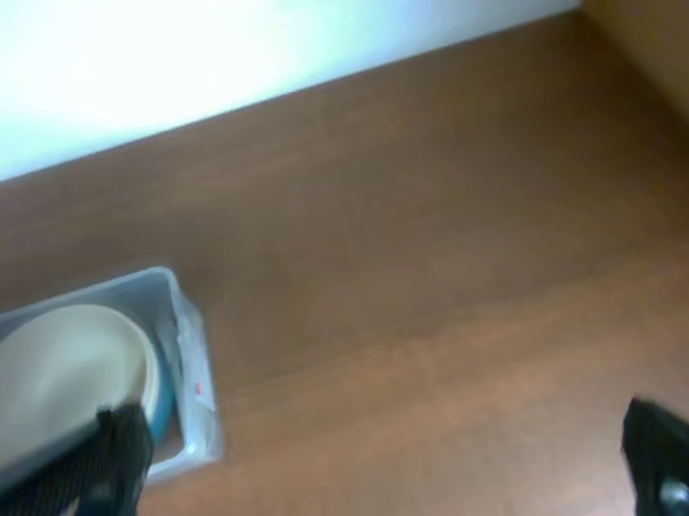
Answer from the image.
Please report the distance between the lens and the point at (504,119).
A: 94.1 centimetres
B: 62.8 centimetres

B

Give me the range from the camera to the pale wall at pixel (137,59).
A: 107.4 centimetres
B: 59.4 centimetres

B

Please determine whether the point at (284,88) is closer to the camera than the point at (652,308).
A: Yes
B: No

B

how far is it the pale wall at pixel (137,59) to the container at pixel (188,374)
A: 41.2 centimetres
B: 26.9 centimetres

A

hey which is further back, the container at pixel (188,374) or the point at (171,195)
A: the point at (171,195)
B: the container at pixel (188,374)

A

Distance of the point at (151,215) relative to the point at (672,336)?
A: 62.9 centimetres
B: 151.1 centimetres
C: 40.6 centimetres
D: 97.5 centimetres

A

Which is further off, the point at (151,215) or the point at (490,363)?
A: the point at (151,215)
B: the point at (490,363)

A

